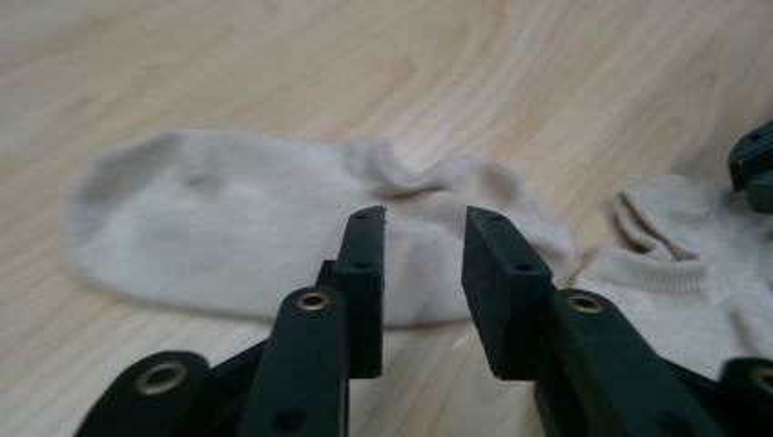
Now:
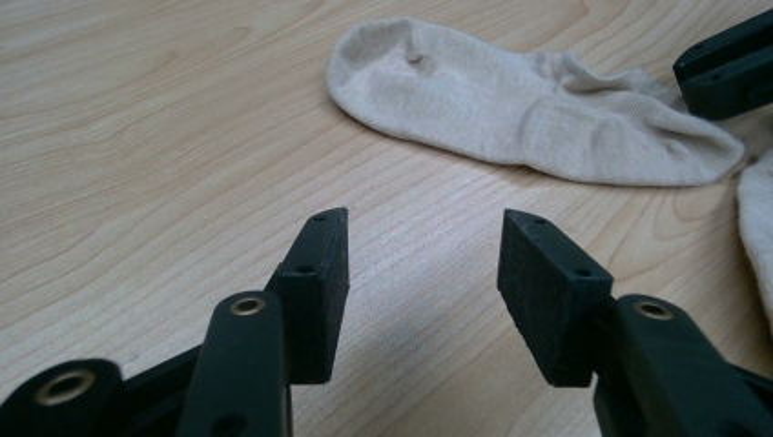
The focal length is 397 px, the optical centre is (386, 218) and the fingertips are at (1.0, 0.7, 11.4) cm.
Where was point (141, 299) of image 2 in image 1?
out of view
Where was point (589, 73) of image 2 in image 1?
[405, 168]
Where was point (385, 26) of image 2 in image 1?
[140, 147]
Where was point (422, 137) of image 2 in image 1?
[193, 302]
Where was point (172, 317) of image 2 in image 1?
out of view
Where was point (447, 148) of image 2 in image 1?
[227, 311]
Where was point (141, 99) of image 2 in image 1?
out of view
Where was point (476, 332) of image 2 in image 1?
out of view
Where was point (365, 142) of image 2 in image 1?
[116, 319]
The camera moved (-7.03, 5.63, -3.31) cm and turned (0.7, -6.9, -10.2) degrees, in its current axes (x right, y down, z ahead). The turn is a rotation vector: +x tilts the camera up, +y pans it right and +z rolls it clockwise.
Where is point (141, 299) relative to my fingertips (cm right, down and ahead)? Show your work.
In image 1: out of view, so can't triangulate
Depth by eye: about 13.3 cm
Right of the camera = (x - centre x) * depth / focal length = (141 - 386) * 13.3 / 397 = -8.2 cm
Down from the camera = (y - centre y) * depth / focal length = (299 - 218) * 13.3 / 397 = 2.7 cm
From the fingertips = (right, down, depth) - fingertips = (-8.2, 2.7, 13.3) - (1.0, 0.7, 11.4) = (-9.2, 2.0, 1.9) cm
Between the fingers? no
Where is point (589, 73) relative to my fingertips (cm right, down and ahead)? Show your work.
In image 1: (405, 168)
Lens distortion: small
Corrected for the turn = (405, 168) rotated by (-0.7, 6.9, 10.2) degrees = (461, 181)
Shift in x = 461 - 589 = -128 px
Pixels from centre = 461 - 386 = 75 px
Depth = (focal length * move right - pixels from centre * move ahead) / shift = (397 * (-7.03) - 75 * (-3.31)) / (-128) = (-2790.91 - (-248.25)) / (-128) = -2542.66 / (-128) = 19.9 cm
Right of the camera = (x - centre x) * depth / focal length = (589 - 386) * 19.9 / 397 = 10.2 cm
Down from the camera = (y - centre y) * depth / focal length = (73 - 218) * 19.9 / 397 = -7.3 cm
From the fingertips = (right, down, depth) - fingertips = (10.2, -7.3, 19.9) - (1.0, 0.7, 11.4) = (9.2, -8.0, 8.5) cm
Between the fingers? no
